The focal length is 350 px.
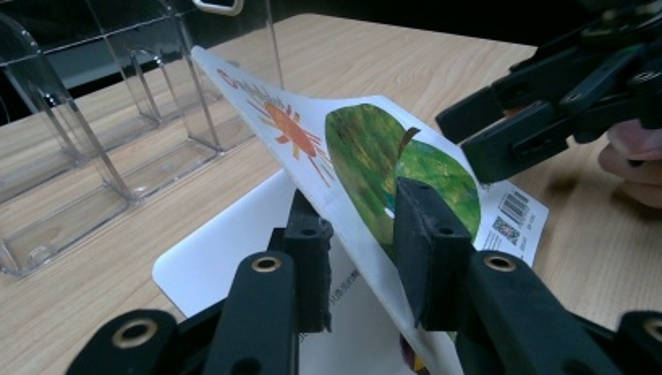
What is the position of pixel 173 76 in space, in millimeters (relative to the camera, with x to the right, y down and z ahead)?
(-123, -87, 271)

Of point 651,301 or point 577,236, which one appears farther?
point 577,236

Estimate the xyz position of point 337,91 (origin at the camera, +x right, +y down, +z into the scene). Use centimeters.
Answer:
(0.7, -10.5, 38.4)

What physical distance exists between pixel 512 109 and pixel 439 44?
11.35 inches

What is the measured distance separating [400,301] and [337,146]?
0.246 ft

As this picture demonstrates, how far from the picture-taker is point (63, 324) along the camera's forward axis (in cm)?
18.8

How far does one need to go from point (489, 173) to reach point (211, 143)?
0.227m

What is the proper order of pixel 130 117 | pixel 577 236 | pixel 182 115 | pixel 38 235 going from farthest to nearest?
pixel 130 117, pixel 182 115, pixel 38 235, pixel 577 236

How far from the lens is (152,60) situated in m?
0.277

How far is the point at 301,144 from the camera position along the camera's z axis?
11.4 cm

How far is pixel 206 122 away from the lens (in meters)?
0.288

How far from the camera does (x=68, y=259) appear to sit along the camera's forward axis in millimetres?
222

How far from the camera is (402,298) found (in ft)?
0.289

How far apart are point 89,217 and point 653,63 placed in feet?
1.099

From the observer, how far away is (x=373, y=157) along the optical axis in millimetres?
162

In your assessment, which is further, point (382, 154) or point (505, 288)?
point (382, 154)

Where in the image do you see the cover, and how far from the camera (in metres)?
(364, 147), 0.165 metres

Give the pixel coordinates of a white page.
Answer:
(227, 254)

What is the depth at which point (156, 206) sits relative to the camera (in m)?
0.257
